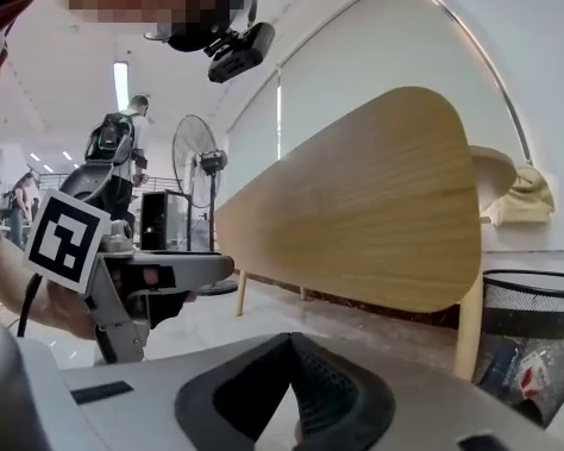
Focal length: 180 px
please estimate depth for point 302,298
Answer in meters. Number only. Answer: 1.03
Pick the nearer of point 246,102 and point 199,311. Answer: point 199,311
How far off is point 167,146 from whoever took this picture (meters)? Number only. Answer: 3.66
For the log: distance between point 212,231 and point 258,121 (meters)? Number only. Answer: 1.73
Check: point 212,231 nearer than 1 meter to camera? Return a boolean. Answer: False
From the camera's point of view, is point 314,299 or point 258,121 farther away? Answer: point 258,121
